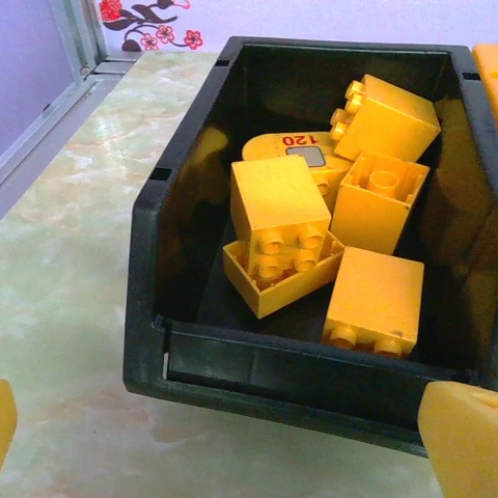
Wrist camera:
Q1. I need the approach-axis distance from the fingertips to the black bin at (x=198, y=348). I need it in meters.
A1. 0.035 meters

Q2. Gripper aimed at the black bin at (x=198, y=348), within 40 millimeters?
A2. yes

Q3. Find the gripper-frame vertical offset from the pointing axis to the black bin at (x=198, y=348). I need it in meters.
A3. down 0.023 meters

